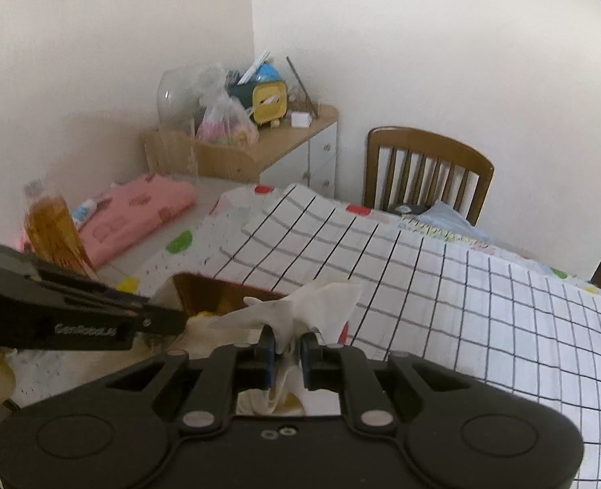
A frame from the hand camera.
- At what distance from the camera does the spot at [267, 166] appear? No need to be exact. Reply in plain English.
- Close to 26 in.
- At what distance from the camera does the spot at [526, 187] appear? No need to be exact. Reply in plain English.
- Close to 35 in.
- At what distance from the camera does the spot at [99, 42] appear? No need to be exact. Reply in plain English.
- Close to 18 in.
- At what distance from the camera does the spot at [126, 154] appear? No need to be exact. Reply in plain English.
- Close to 26 in.
